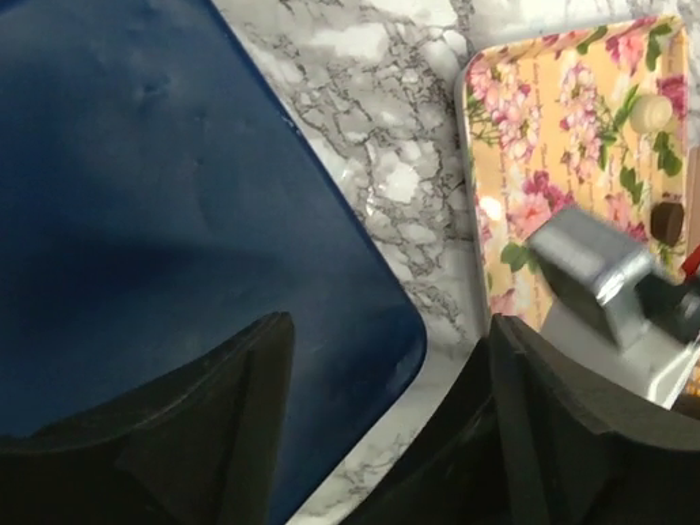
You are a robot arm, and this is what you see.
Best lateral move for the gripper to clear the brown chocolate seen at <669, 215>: left.
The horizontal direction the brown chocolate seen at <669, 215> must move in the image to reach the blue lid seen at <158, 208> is left.
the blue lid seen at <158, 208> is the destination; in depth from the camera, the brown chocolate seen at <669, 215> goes closer
